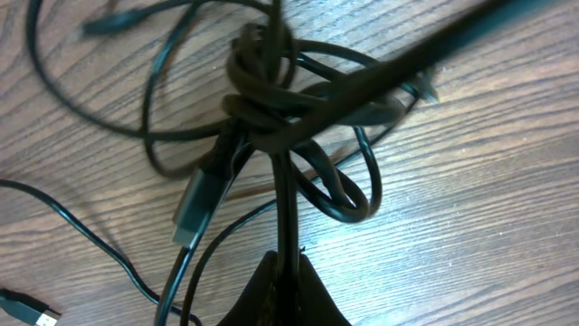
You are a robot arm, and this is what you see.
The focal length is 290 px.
* **which farther the spot at (151, 160) or the spot at (145, 297):** the spot at (145, 297)
* **depth of the spot at (136, 36):** 0.17 meters
* **range to the spot at (523, 98):** 0.19 meters
* **the spot at (403, 222) camera depth:** 0.21 meters
* **depth to the spot at (430, 223):** 0.21 meters
